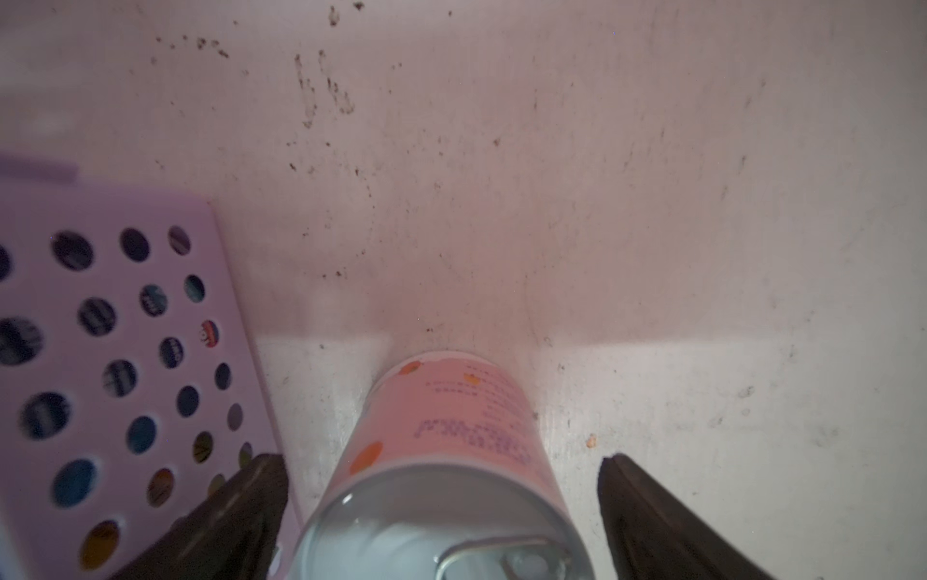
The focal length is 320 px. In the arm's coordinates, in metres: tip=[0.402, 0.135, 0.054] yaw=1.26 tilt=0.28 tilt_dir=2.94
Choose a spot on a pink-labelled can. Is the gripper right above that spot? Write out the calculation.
Pink-labelled can: at (452, 427)
Where the gripper would land: (449, 474)
Offset right in the picture ≈ 0.001 m
Offset up in the picture ≈ 0.019 m
Picture right, in the arm's axes = (cos(yaw), sin(yaw)) = (cos(1.26), sin(1.26)) = (0.306, 0.952)
Picture up, in the arm's axes = (-sin(yaw), cos(yaw)) = (-0.952, 0.306)
Move = offset right · picture right + offset up · picture up = 0.001 · (0.306, 0.952) + 0.019 · (-0.952, 0.306) = (-0.018, 0.007) m
New position = tip + move = (0.402, 0.135) + (-0.018, 0.007) = (0.384, 0.142) m
Length of the move = √((-0.018)² + 0.007²) = 0.019 m
Lined up (within 0.02 m)? 0.019 < 0.02, so yes
